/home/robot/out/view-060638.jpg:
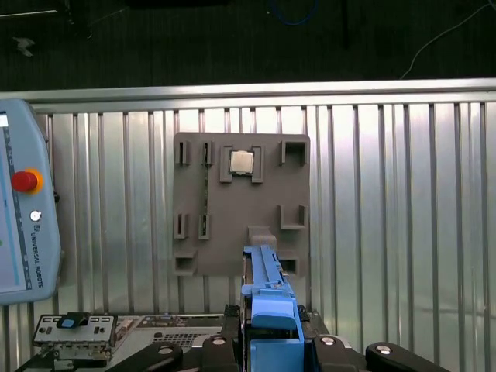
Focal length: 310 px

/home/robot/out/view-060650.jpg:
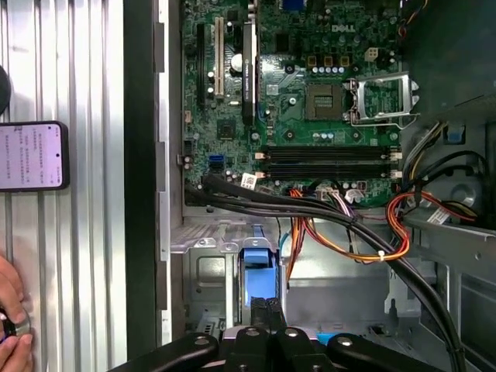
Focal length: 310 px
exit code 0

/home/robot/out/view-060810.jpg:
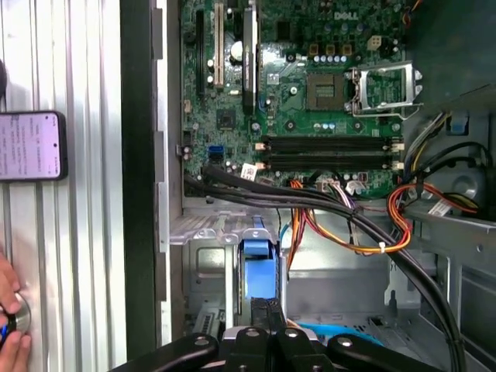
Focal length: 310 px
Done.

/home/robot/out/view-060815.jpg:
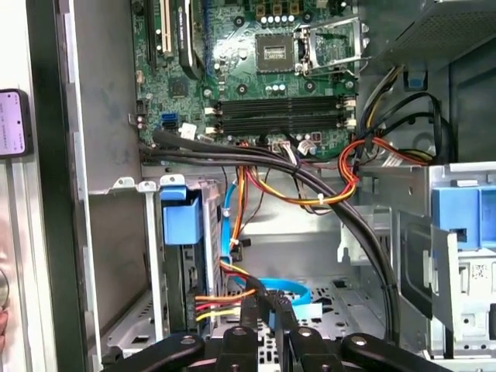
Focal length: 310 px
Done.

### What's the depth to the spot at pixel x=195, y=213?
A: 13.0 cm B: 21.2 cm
B

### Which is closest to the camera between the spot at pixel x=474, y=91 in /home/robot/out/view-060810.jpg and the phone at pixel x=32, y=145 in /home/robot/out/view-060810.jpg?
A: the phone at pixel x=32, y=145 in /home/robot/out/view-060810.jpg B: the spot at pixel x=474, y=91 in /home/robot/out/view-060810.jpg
B

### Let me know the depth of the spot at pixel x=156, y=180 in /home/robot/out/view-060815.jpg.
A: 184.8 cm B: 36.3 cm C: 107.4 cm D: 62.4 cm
B

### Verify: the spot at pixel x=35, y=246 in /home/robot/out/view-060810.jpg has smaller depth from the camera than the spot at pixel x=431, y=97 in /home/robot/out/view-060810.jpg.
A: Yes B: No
B

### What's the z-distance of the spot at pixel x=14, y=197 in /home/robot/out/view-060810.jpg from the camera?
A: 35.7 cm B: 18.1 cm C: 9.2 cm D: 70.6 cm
A

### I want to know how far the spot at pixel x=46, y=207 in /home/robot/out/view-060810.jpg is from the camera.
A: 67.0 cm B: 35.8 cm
B

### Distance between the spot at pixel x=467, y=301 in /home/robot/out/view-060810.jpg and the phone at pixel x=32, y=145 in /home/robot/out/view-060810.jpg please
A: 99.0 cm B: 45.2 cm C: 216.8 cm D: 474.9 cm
B

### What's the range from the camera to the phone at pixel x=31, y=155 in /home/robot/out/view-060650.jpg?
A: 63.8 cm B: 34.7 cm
B

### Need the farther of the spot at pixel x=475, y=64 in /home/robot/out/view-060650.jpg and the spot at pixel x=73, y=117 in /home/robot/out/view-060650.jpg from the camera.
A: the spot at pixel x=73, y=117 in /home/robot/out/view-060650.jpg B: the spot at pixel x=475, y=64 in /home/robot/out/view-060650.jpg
A

